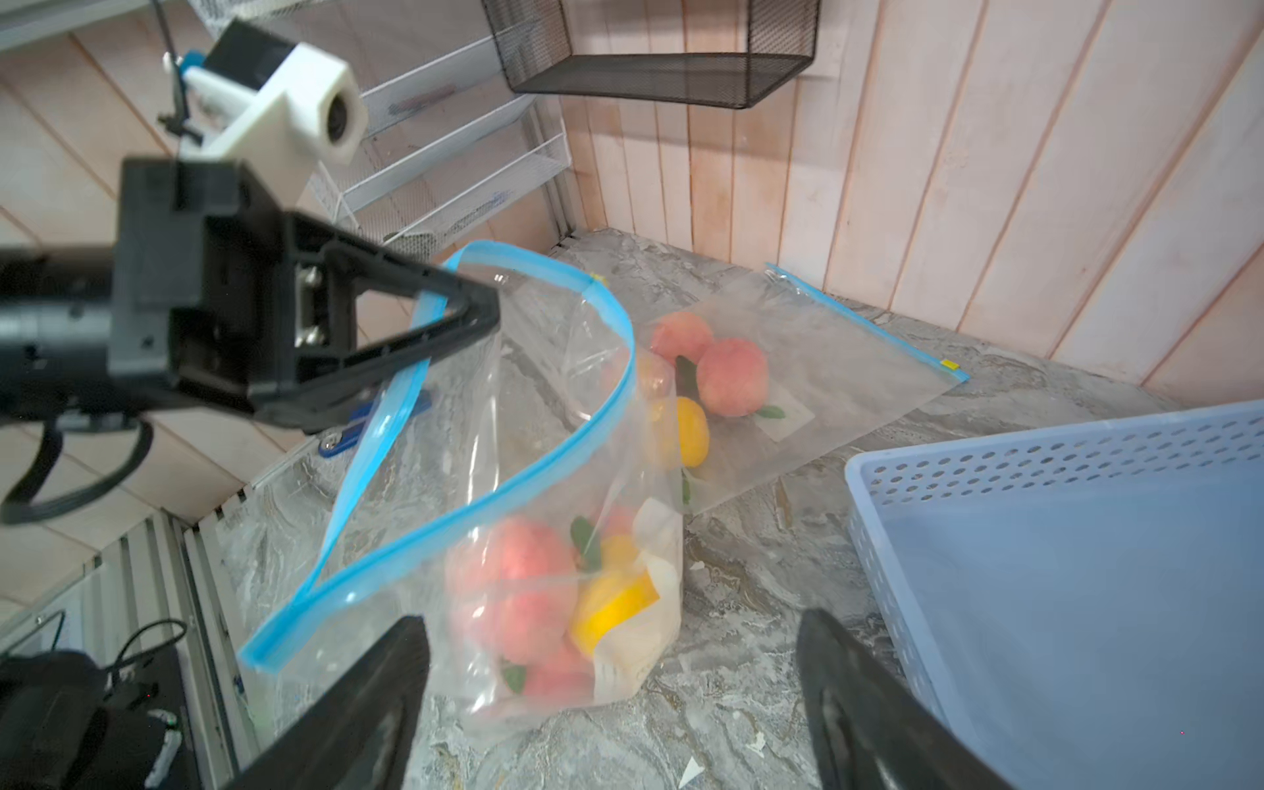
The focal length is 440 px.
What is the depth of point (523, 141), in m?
0.677
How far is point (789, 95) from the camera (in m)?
0.469
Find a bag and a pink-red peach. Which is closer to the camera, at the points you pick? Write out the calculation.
Bag: at (792, 376), depth: about 49.9 cm
Pink-red peach: at (735, 363), depth: about 44.7 cm
Compare the depths: 44.7 < 49.9
Answer: pink-red peach
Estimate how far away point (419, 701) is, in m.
0.096
